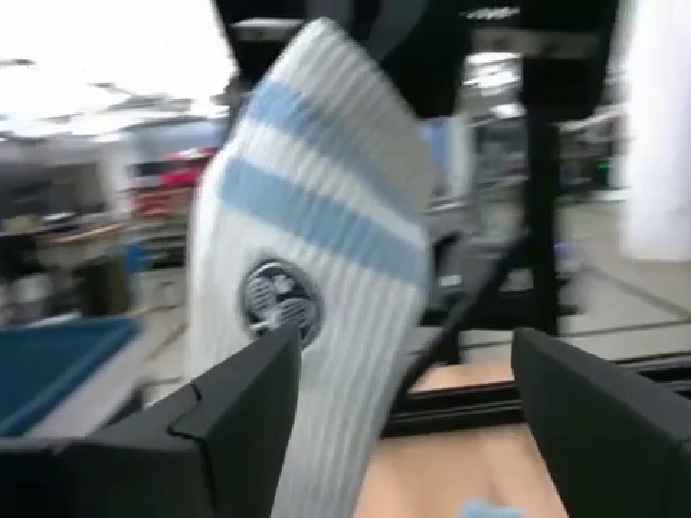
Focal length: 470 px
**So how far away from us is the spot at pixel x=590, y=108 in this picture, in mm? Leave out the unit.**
191

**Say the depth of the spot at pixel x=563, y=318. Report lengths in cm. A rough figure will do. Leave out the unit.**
53

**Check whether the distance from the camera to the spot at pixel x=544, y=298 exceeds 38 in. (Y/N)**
N.

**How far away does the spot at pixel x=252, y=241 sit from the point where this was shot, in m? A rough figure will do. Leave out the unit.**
0.15

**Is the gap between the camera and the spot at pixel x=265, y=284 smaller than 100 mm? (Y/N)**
N.

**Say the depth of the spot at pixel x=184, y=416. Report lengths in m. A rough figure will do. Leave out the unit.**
0.06

